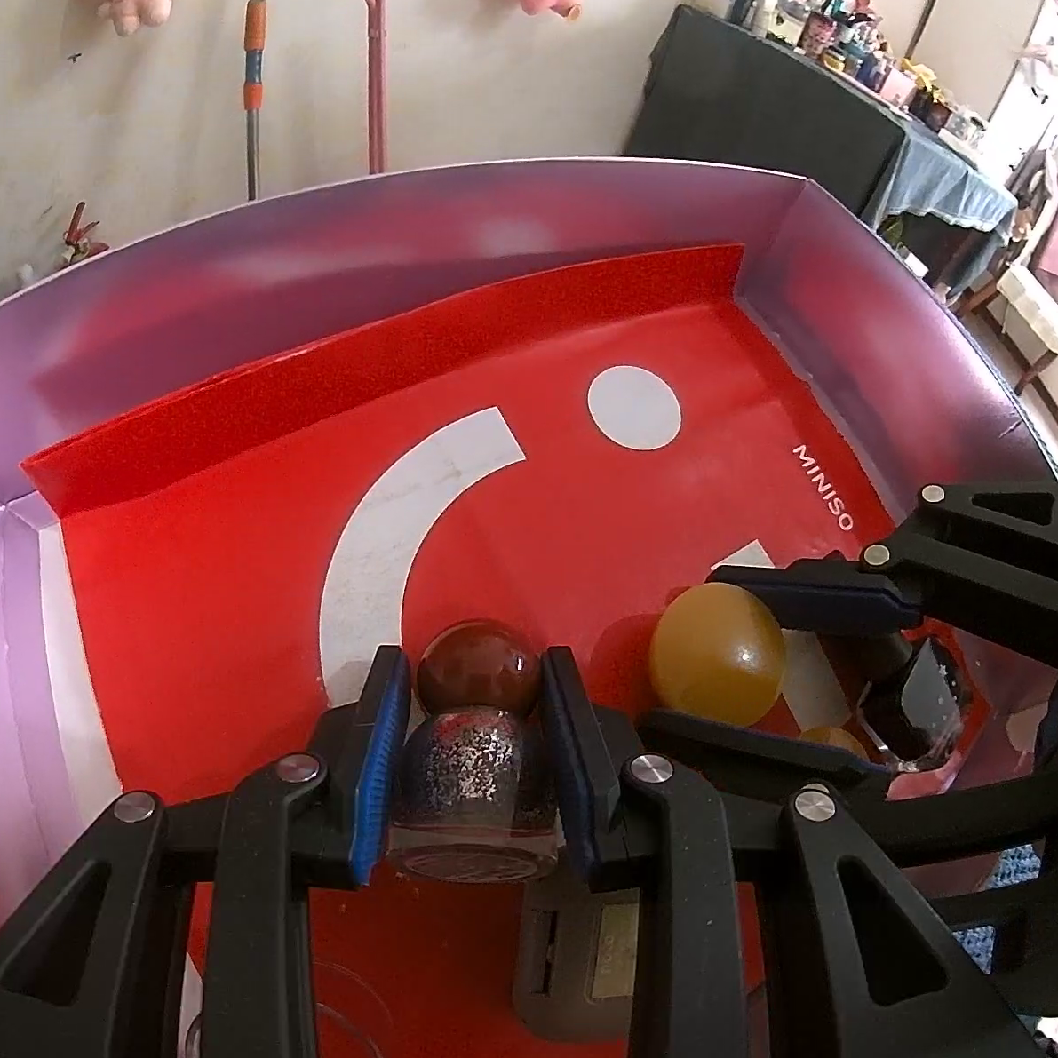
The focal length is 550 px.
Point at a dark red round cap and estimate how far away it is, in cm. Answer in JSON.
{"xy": [478, 675], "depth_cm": 10.6}
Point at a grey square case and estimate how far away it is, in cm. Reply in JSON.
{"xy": [587, 953], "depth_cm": 8.4}
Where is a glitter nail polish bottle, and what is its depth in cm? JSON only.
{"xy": [473, 775], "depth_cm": 8.7}
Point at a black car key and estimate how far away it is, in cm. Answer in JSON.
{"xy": [920, 704], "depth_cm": 11.2}
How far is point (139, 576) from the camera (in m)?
0.130
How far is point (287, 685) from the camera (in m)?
0.124
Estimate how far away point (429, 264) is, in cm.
13.8
